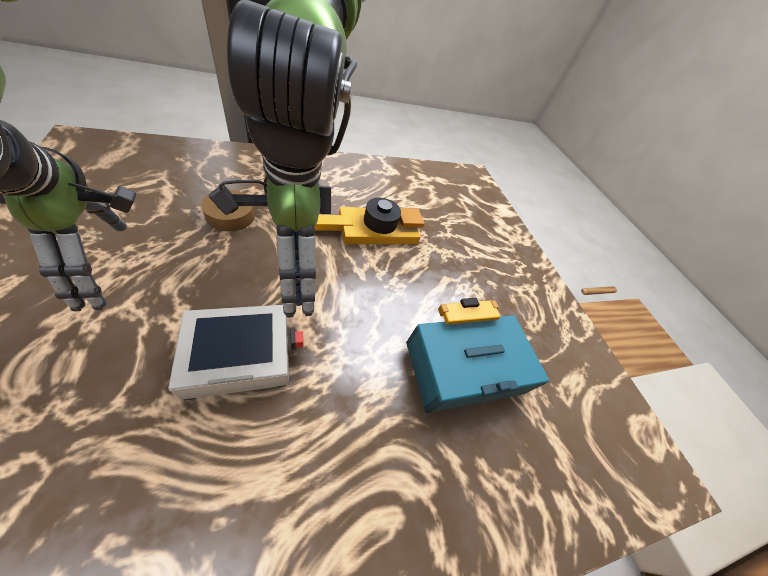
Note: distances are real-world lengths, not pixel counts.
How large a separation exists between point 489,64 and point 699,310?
2.977 metres

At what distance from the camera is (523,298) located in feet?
2.444

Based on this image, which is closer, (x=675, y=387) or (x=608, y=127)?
(x=675, y=387)

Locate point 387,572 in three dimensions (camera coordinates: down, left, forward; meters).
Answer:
(0.378, -0.005, 0.384)

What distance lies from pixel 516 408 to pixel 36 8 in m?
3.959

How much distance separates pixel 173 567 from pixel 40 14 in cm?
377.8

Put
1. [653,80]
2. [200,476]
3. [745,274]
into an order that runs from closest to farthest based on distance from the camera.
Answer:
[200,476]
[745,274]
[653,80]

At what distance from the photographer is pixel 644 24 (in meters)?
2.569

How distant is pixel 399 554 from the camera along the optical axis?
0.398 meters

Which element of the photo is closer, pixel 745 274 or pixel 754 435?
pixel 754 435

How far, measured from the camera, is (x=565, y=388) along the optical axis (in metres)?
0.613

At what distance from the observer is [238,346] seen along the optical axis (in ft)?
1.504

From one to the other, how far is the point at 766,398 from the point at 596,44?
3.400 m

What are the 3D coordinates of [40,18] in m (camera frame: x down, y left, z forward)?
(-2.027, 2.583, 2.173)

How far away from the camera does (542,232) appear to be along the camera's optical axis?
2.305 meters

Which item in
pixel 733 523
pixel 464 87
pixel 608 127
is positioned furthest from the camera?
pixel 464 87

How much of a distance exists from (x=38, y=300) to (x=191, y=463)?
0.393 meters

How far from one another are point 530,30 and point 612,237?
7.375 ft

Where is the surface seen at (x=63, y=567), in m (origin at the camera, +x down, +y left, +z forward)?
(0.317, 0.363, 0.328)

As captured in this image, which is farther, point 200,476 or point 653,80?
point 653,80

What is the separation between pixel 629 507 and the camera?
0.500 meters

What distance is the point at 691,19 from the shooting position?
227.4 centimetres

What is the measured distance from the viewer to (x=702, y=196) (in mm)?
2261
